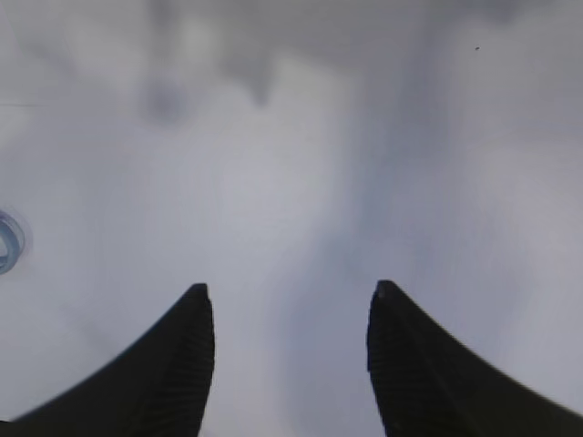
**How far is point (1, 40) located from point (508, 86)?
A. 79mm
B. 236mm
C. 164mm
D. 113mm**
B

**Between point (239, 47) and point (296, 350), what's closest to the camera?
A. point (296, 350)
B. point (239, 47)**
B

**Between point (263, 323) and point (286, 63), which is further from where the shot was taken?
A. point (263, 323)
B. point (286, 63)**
A

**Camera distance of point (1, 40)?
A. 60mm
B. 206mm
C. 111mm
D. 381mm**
B

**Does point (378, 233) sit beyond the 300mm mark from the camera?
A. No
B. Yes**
A

